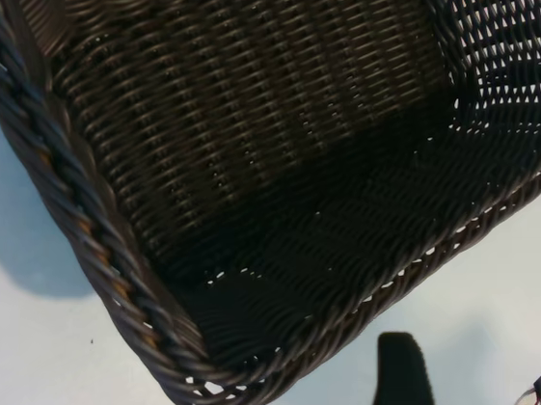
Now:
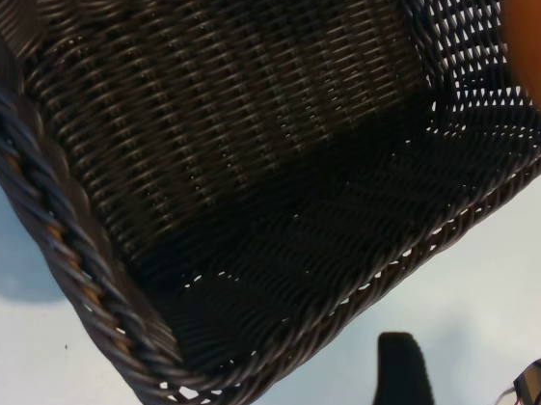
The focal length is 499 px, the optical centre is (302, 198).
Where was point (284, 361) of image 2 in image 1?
[308, 358]
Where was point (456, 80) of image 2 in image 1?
[479, 77]
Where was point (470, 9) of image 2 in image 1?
[493, 5]
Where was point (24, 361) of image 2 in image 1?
[51, 354]
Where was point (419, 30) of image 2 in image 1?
[443, 27]
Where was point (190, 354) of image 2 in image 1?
[215, 349]
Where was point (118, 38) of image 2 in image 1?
[143, 35]
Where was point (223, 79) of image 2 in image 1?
[246, 76]
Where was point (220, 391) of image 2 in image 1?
[244, 387]
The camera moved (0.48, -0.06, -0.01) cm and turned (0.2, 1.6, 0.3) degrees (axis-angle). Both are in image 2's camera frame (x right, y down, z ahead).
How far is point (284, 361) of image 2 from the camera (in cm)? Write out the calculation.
Match in image 1: (308, 358)
Lens distortion: small
With the camera's turn undone = (308, 358) rotated by (-0.2, -1.6, -0.3) degrees = (295, 360)
Parallax in x = 295 − 284 = 11 px
Pixels from centre = 295 − 302 = -7 px
Depth = (focal length × move right − pixels from centre × move ahead) / parallax = (499 × 0.48 − (-7) × (-0.01)) / 11 = (239.52 − 0.07) / 11 = 239.45 / 11 = 21.8 cm
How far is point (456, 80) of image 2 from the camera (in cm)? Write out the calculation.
Match in image 1: (479, 77)
Lens distortion: small
With the camera's turn undone = (479, 77) rotated by (-0.2, -1.6, -0.3) degrees = (463, 79)
Parallax in x = 463 − 456 = 7 px, too small to triangulate
Depth ≈ 36.7 cm
